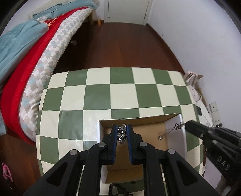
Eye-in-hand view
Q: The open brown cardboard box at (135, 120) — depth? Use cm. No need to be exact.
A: Around 18 centimetres.
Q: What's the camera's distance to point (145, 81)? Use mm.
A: Around 288 millimetres.
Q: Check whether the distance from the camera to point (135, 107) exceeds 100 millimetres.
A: Yes.
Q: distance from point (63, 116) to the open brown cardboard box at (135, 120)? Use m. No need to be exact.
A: Around 0.19 metres.
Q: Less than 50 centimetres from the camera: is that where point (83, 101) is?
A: Yes.
